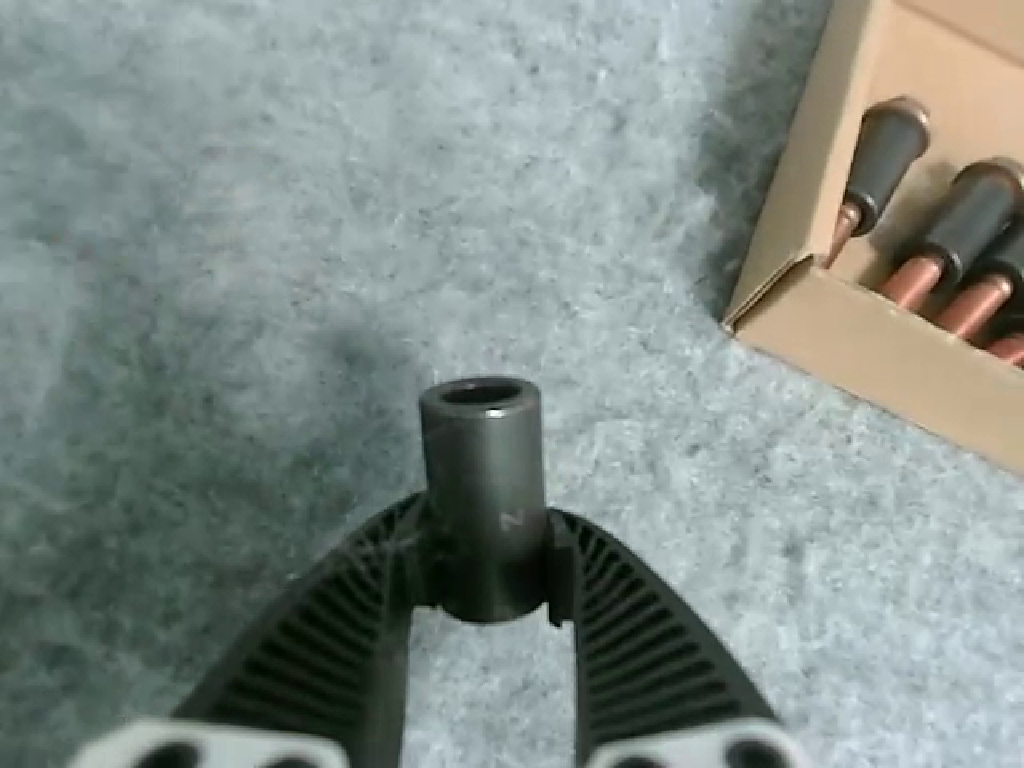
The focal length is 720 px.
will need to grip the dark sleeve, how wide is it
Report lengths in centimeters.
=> 2
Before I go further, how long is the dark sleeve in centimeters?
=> 4
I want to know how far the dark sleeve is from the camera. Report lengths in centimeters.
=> 10
